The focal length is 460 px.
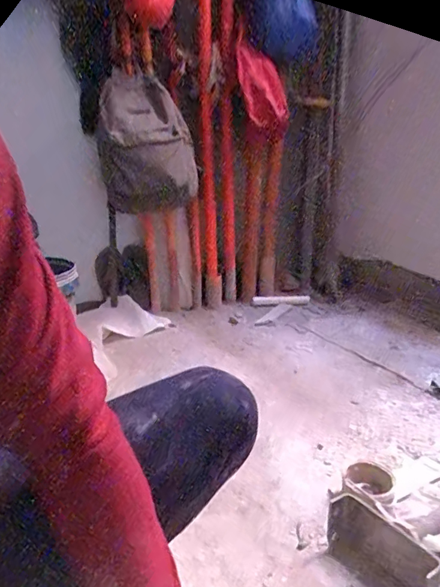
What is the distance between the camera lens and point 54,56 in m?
1.518

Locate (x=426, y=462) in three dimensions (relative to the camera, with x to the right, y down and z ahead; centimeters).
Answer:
(40.8, 33.3, 90.4)

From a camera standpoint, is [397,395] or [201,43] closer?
[397,395]

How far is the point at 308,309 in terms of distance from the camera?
1.788m

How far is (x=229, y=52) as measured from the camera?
152.1cm

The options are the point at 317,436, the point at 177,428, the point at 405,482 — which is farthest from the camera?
the point at 317,436

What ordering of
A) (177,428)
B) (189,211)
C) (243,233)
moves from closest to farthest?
(177,428) → (189,211) → (243,233)

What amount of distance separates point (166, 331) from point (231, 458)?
1.214m

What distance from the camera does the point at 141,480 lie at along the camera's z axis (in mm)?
383

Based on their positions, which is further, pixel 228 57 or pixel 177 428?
pixel 228 57

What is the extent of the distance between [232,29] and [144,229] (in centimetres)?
72.6

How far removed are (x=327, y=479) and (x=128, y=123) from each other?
1.146 m

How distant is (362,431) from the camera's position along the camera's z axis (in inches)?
40.11

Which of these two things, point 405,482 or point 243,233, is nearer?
point 405,482

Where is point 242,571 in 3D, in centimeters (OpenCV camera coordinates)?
(3.3, 41.1, 67.9)

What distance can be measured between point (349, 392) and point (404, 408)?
0.476ft

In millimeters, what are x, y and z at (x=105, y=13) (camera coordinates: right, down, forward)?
(-361, -884, 1448)

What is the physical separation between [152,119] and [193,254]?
57.5 cm

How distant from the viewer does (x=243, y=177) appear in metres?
2.061

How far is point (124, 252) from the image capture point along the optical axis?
1.734 m

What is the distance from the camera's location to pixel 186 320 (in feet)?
5.431

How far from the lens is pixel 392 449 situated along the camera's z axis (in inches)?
37.32

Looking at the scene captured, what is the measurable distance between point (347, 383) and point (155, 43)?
131.5cm
